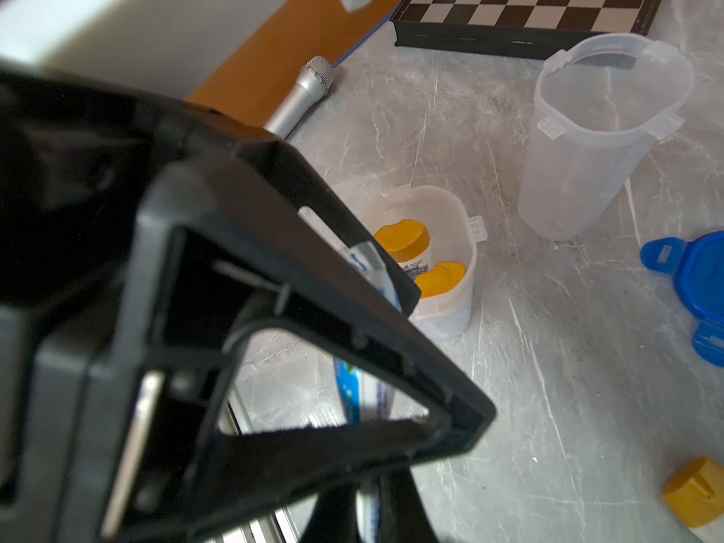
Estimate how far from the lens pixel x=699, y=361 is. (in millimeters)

230 mm

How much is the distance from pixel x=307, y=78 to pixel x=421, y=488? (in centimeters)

49.3 cm

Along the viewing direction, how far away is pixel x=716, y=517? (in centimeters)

18.6 cm

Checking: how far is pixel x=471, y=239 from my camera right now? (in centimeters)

17.9 cm

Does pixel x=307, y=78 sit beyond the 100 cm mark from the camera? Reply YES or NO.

NO

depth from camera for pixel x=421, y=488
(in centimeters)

26.0 cm

